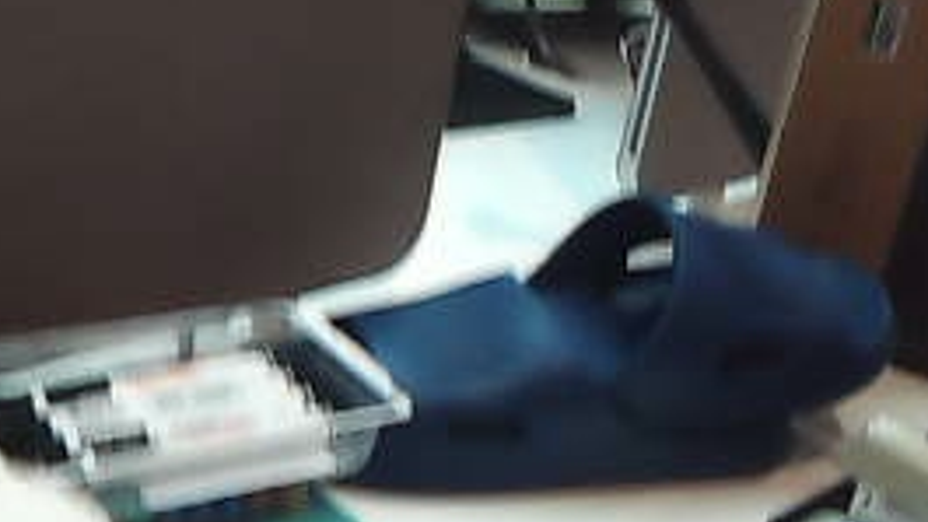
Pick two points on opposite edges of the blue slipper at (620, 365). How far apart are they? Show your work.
Real span ~ 13.4 cm
Opposite edges: (611, 209), (627, 482)
Span in the image = sqrt((627 - 611)**2 + (482 - 209)**2) = 273 px
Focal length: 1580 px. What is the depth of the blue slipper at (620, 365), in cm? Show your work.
Depth = focal length * real span / span in the image = 1580 * 13.4 / 273 = 77.6 cm
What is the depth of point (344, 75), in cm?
79.3
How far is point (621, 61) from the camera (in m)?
1.465
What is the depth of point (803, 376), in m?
0.755
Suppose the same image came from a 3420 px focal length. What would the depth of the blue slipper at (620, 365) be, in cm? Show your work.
Depth = focal length * real span / span in the image = 3420 * 13.4 / 273 = 167.9 cm
